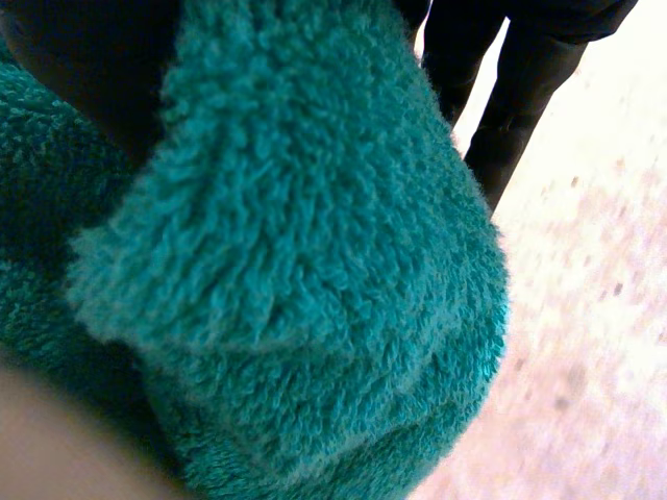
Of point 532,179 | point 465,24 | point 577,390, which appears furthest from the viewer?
point 532,179

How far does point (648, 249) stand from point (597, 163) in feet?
0.380

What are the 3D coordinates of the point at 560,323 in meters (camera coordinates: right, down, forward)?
(0.248, 0.083, 0.440)

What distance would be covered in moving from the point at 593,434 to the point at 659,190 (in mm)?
290

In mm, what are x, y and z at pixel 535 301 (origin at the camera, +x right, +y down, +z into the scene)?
(226, 61, 450)

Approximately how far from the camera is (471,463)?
407mm

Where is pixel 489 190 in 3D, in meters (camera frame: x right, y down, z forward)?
(0.047, -0.017, 0.121)

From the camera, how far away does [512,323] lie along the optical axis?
446 mm

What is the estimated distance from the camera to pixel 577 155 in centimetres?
49.8

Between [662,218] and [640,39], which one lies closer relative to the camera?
[662,218]

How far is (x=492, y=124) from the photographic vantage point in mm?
117

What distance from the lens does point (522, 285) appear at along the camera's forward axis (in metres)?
0.457

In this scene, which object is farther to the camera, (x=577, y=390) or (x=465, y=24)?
(x=577, y=390)

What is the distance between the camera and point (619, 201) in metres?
0.475

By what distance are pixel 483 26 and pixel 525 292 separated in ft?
1.334

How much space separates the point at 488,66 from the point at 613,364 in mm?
396

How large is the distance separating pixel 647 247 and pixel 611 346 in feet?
0.405

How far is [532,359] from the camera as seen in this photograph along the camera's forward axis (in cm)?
43.1

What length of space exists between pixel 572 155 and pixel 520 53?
47.4 centimetres

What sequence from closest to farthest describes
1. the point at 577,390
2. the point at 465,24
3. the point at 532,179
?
the point at 465,24, the point at 577,390, the point at 532,179

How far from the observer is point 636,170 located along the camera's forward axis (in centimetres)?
48.4

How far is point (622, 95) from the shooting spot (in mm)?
518

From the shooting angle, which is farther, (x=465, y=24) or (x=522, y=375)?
(x=522, y=375)
